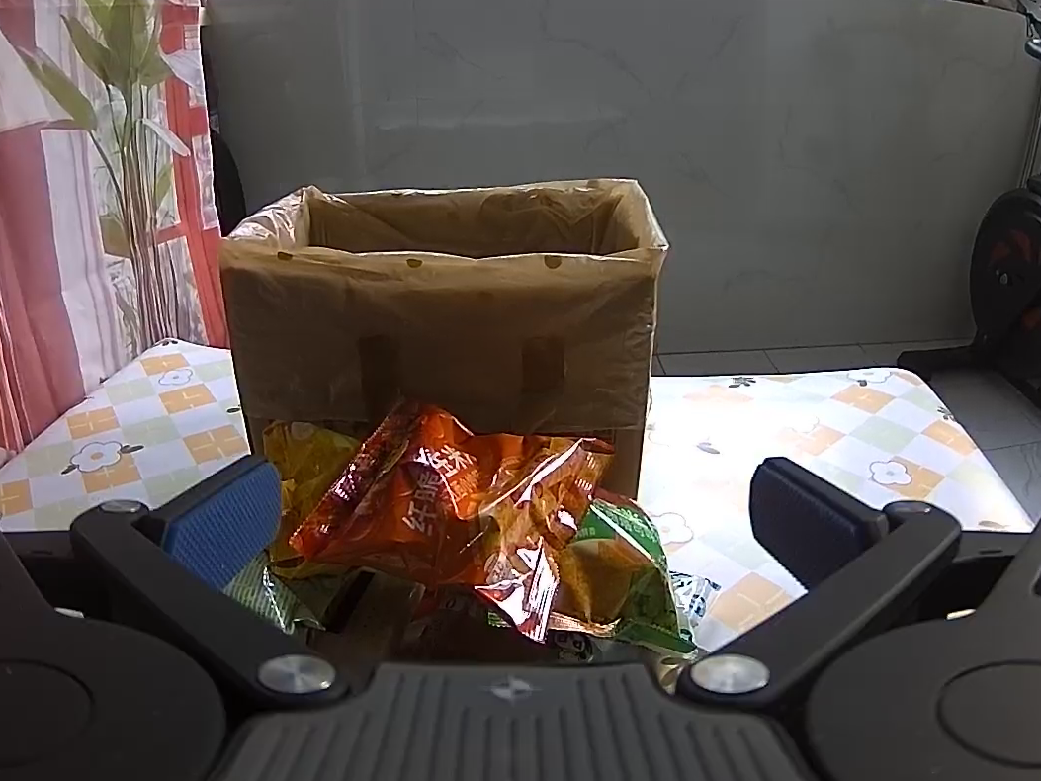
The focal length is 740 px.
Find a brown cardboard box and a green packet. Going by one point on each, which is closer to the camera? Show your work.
Brown cardboard box: pixel (497, 304), depth ≈ 46.8 cm
Green packet: pixel (613, 568), depth ≈ 37.4 cm
Comparison: 37.4 < 46.8
Closer to the camera: green packet
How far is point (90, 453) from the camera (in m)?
0.63
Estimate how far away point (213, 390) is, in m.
0.76
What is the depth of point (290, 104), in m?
1.69
